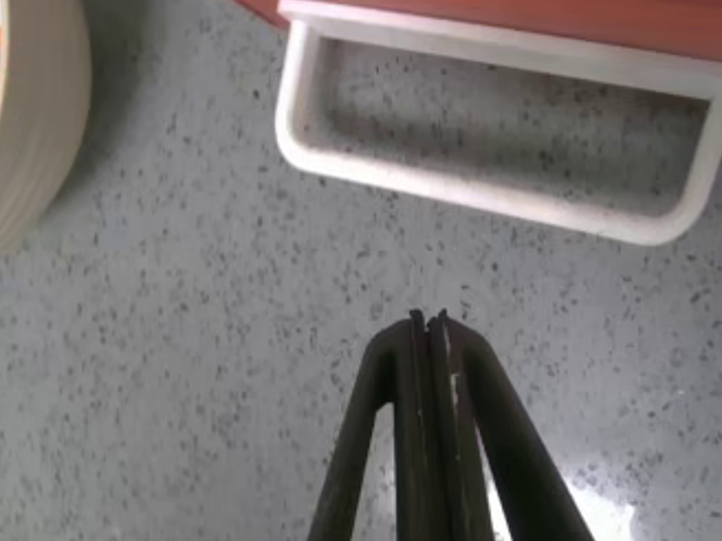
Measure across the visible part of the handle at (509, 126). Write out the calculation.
Real size ≈ 14.8 cm
Endpoints: (281, 90), (720, 160)
Apparent size = √((720 - 281)² + (160 - 90)²) = 445 px
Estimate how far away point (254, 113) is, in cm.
30.6
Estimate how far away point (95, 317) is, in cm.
34.6
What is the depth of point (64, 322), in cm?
35.2
